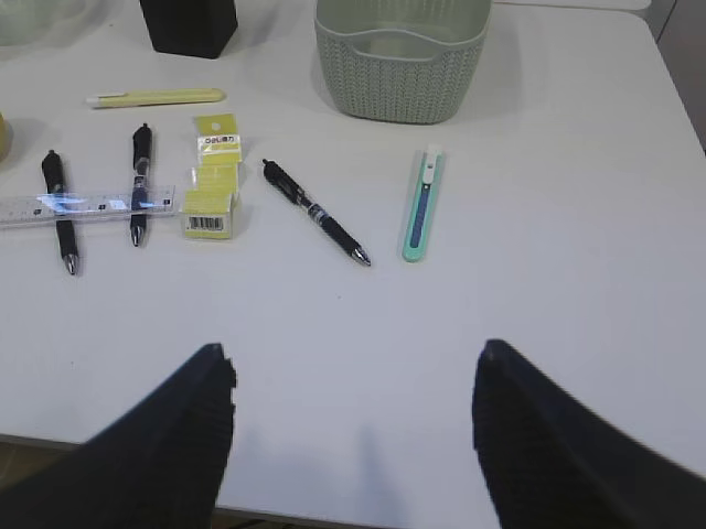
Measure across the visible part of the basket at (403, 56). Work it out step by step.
Real size ≈ 13.7 cm
Edges: (320, 62), (478, 62)
Size in the image = 478 − 320 = 158 px
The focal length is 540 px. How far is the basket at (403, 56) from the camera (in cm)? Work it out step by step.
Distance = focal length × real size ÷ size in the image = 540 × 13.7 ÷ 158 = 46.8 cm
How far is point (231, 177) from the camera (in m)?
0.462
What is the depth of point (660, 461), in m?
0.074
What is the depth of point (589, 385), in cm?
35.3
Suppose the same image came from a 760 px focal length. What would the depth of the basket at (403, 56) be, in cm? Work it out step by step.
Distance = focal length × real size ÷ size in the image = 760 × 13.7 ÷ 158 = 65.9 cm
